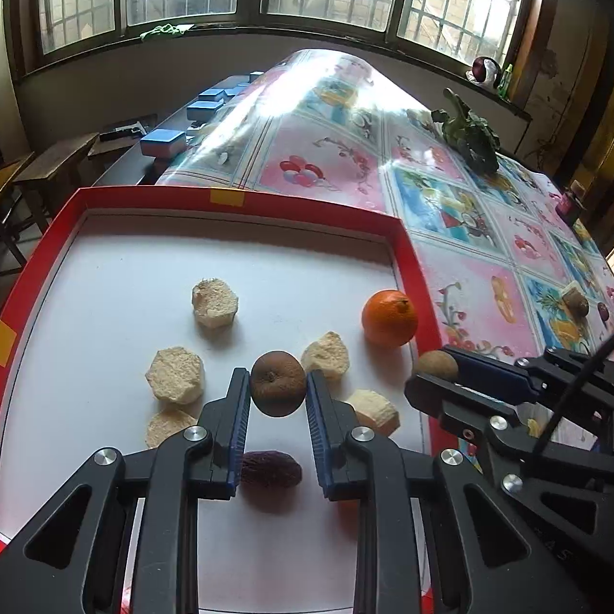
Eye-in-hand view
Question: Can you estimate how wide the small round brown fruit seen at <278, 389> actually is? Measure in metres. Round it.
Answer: Around 0.02 metres across.

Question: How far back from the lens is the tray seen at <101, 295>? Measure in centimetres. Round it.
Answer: Maybe 17 centimetres.

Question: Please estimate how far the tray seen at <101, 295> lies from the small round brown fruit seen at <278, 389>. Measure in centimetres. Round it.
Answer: Somewhere around 14 centimetres.

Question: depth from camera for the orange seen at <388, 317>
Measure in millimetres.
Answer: About 158 millimetres from the camera.

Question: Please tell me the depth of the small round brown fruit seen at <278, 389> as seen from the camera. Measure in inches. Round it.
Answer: The small round brown fruit seen at <278, 389> sits about 4 inches away.

